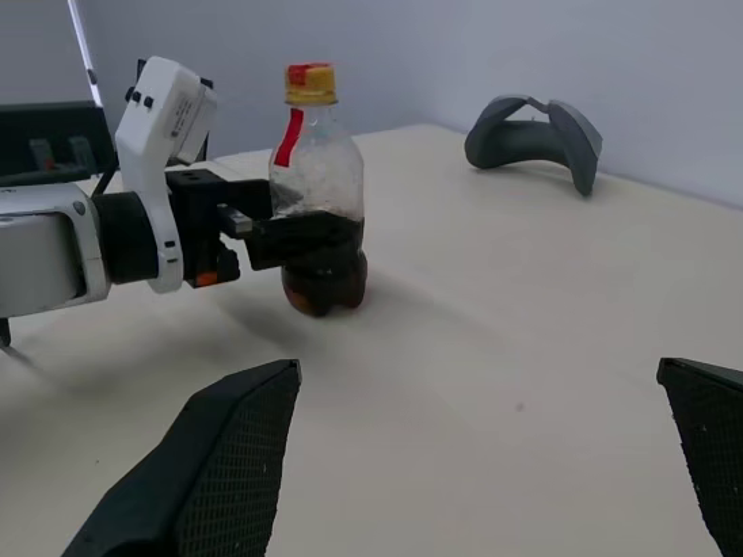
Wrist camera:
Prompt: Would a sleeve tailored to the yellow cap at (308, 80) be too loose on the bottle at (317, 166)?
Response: No.

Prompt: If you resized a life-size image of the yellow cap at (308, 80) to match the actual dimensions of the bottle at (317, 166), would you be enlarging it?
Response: Yes.

